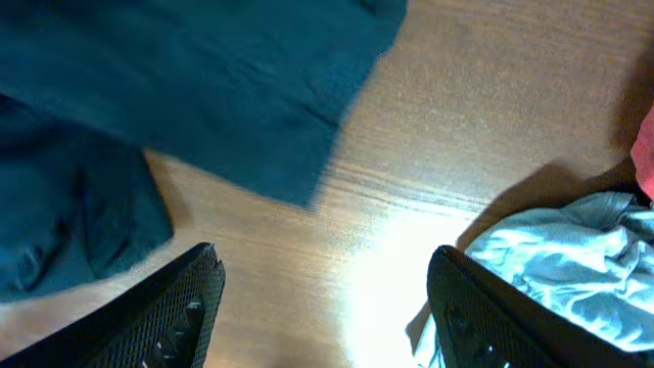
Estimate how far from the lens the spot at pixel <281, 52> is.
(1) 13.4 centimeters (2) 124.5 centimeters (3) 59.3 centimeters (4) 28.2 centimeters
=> (4)
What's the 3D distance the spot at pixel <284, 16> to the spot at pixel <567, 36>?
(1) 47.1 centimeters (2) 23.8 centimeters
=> (2)
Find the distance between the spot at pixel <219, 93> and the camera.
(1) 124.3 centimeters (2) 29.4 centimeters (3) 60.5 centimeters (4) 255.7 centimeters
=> (2)
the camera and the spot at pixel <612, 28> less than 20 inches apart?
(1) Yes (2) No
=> (1)
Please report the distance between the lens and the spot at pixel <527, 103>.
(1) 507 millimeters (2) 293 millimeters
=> (2)
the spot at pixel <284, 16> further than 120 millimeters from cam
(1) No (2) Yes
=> (2)
